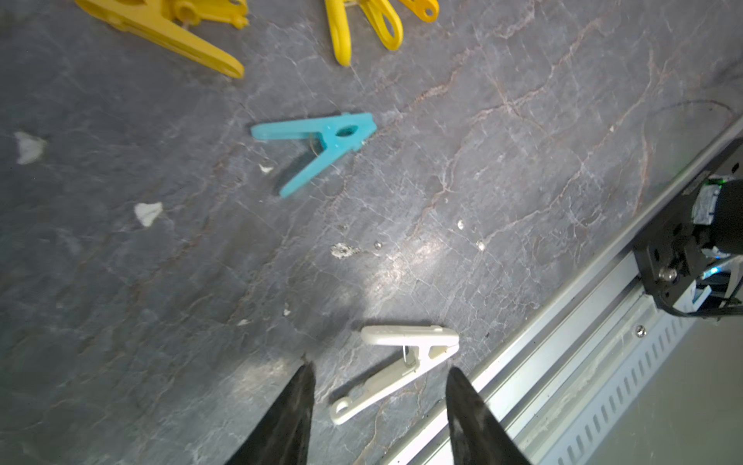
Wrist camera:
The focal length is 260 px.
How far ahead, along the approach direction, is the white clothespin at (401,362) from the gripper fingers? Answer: Counting only the direction the gripper points, the white clothespin at (401,362) is ahead of the jaw tips by 3.8 cm.
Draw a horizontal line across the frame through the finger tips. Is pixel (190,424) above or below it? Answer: Pixel (190,424) appears below the finger tips in the frame.
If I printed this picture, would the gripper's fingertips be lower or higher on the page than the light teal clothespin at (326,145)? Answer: In the picture, the gripper's fingertips appear lower than the light teal clothespin at (326,145).
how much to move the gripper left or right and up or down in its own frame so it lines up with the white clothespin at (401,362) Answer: The alignment correction needed for the white clothespin at (401,362) in the end effector's frame is 1.4 cm to the right and 4.2 cm down.
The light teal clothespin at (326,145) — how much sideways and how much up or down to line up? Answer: Lining up the fingers on the light teal clothespin at (326,145) means moving them 2.3 cm to the left and 6.7 cm up.
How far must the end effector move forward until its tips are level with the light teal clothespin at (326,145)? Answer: In the pointing direction, the distance still to close between the jaws and the light teal clothespin at (326,145) is 6.1 cm.
